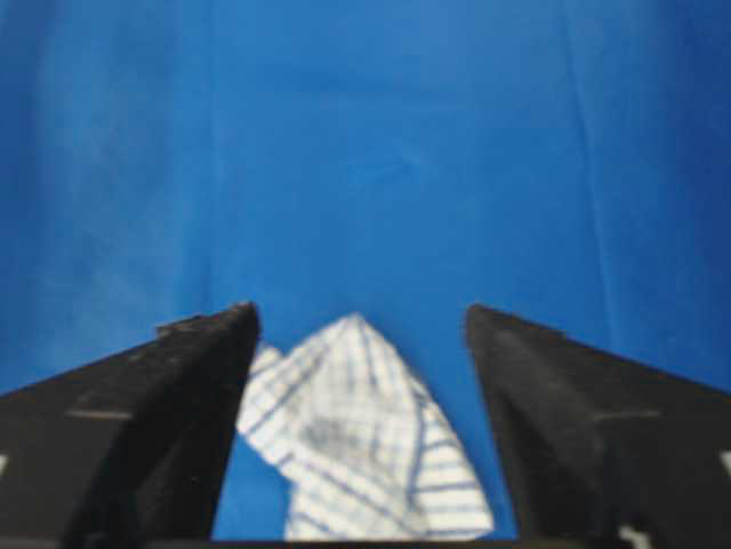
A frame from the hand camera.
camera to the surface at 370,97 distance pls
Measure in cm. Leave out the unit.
56.0
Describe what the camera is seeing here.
Two dark gripper fingers reach in from the bottom corners toward a crumpled white cloth with dark stripes, lying on a creased blue surface.
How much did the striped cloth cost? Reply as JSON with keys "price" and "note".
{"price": null, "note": "can't tell the price from a photo"}
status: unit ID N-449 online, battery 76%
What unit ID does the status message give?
The unit ID is N-449.
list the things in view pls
striped cloth, blue fabric-like surface, two gripper fingers
